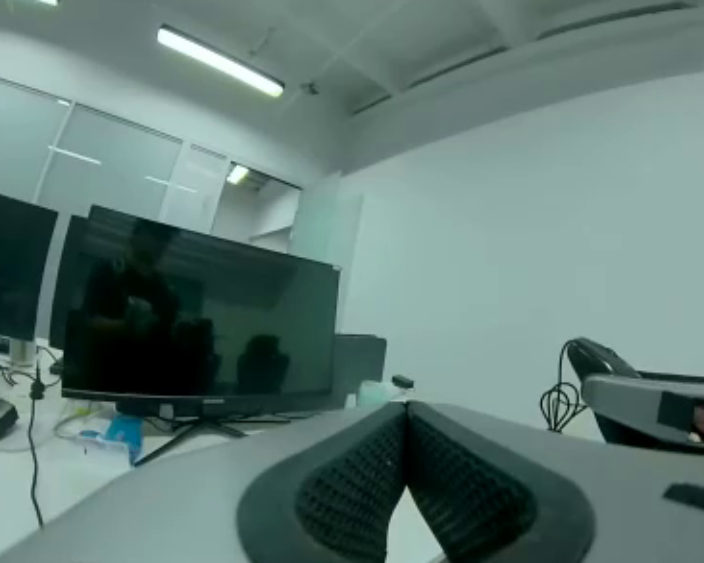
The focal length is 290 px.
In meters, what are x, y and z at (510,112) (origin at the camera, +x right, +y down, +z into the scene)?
(1.257, -1.398, 1.912)

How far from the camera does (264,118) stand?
3422 mm

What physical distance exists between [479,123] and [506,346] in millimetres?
1887

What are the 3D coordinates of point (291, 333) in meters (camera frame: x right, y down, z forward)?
(-0.172, 0.146, 0.822)

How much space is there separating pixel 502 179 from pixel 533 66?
117.8cm

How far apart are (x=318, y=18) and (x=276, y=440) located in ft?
12.142

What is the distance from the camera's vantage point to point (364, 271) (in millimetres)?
2903

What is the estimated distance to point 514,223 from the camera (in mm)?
1733

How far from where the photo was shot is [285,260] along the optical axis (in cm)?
82.4

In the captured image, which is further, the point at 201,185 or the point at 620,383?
the point at 201,185

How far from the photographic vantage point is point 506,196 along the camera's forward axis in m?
1.812

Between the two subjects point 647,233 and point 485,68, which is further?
point 485,68

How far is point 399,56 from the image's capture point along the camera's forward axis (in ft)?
9.244

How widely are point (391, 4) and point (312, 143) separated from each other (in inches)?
91.62

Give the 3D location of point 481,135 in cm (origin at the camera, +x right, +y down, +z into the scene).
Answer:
(106.0, -123.9, 209.5)

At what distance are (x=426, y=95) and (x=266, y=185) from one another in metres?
2.414

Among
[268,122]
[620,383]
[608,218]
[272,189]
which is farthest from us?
[272,189]

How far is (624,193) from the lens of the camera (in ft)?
3.855

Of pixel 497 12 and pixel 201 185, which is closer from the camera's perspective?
pixel 497 12

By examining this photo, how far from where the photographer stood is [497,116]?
2014 millimetres

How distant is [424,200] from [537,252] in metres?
1.173

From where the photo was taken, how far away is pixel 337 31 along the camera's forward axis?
257.4 centimetres

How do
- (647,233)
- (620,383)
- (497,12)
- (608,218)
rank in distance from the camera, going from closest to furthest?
(620,383)
(647,233)
(608,218)
(497,12)
